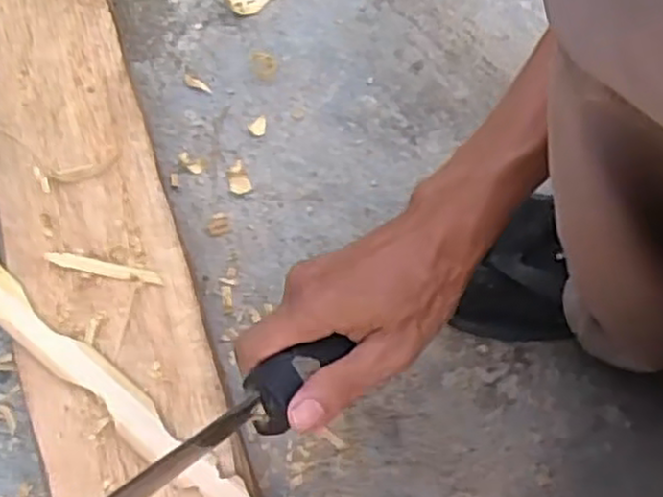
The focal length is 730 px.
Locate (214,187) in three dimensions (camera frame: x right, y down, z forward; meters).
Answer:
(-0.092, -0.048, 0.561)

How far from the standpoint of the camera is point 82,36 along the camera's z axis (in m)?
0.543

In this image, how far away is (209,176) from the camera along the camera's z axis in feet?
1.849

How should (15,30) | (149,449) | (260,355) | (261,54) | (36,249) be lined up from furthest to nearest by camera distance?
(261,54) → (15,30) → (36,249) → (149,449) → (260,355)

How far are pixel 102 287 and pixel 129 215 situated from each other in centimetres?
5.5

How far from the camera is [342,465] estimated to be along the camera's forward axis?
0.493 m

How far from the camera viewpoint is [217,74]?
601 millimetres

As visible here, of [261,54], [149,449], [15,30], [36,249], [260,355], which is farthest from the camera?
[261,54]

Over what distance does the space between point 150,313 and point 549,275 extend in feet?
0.868

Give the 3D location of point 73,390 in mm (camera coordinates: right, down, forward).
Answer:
(-162, 89, 448)

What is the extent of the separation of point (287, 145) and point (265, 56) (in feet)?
0.281

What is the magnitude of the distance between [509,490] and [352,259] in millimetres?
211

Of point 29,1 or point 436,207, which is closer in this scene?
point 436,207

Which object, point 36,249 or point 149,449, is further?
point 36,249

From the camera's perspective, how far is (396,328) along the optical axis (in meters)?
0.373

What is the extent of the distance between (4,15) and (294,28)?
0.239m

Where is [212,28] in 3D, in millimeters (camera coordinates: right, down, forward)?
(-105, -193, 620)

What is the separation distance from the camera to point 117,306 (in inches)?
18.56

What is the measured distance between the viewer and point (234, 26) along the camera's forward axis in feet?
2.041

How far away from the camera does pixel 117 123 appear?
51.8cm

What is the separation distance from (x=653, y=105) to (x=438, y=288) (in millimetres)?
215

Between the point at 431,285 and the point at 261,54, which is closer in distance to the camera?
the point at 431,285

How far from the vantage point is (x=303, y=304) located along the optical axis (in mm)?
366
